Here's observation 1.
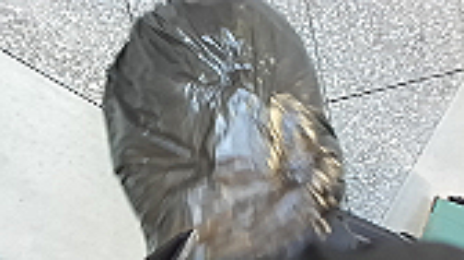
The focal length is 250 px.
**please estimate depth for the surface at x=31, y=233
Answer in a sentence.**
The surface at x=31, y=233 lies at roughly 72.2 cm from the camera.

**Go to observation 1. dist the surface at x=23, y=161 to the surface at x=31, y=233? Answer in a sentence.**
The distance from the surface at x=23, y=161 to the surface at x=31, y=233 is 21.0 cm.

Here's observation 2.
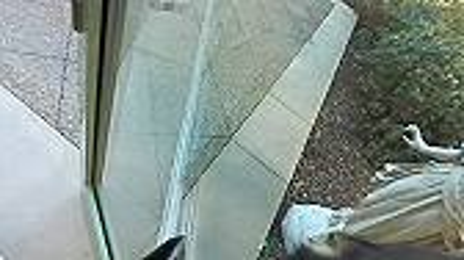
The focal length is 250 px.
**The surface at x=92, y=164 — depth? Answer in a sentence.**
The surface at x=92, y=164 lies at roughly 87.4 cm from the camera.

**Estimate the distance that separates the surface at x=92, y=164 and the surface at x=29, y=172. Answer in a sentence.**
distance from the surface at x=92, y=164 to the surface at x=29, y=172 is roughly 49.6 cm

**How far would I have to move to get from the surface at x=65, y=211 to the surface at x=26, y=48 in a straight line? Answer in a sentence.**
In the real scene, the surface at x=65, y=211 and the surface at x=26, y=48 are separated by 98.4 cm, point to point.

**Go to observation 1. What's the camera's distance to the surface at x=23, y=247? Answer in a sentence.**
The camera's distance to the surface at x=23, y=247 comes out to 71.9 cm.

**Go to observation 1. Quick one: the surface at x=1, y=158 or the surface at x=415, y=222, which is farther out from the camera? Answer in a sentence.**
Of the pair the surface at x=415, y=222 and the surface at x=1, y=158, the one farther out is the surface at x=415, y=222.

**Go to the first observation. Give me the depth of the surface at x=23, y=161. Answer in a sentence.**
From the look of it, the surface at x=23, y=161 is 71.4 cm from the camera.

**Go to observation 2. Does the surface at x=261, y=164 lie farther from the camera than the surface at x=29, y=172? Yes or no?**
Yes.

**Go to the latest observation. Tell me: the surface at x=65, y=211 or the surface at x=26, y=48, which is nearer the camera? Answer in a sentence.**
From the camera's viewpoint, the closer of the surface at x=65, y=211 and the surface at x=26, y=48 is the surface at x=65, y=211.

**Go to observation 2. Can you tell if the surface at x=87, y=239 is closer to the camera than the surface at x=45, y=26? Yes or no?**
Yes.

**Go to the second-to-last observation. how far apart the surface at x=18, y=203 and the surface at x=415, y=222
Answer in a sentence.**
The actual distance between the surface at x=18, y=203 and the surface at x=415, y=222 is close to 130.5 cm.

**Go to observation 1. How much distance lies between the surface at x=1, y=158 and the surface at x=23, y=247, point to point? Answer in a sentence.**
From the surface at x=1, y=158 to the surface at x=23, y=247 it is 26.2 cm.

